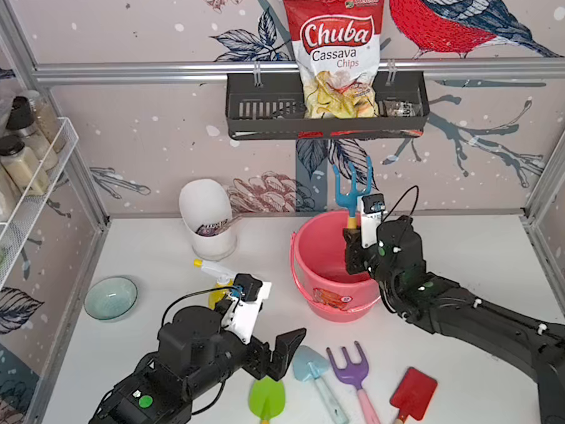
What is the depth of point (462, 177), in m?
1.222
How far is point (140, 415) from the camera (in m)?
0.517
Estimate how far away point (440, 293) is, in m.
0.664
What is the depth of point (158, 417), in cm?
51.0
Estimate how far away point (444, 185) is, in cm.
124.1
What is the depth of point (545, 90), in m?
1.028
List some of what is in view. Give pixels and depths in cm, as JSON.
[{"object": "red spade wooden handle", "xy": [413, 390], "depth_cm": 91.3}, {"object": "purple fork pink handle", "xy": [356, 373], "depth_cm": 93.3}, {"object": "red cassava chips bag", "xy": [338, 52], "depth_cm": 83.5}, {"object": "white paper cup", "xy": [203, 202], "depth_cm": 108.1}]
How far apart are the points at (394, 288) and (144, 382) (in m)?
0.380
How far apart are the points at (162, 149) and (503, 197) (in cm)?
92.0
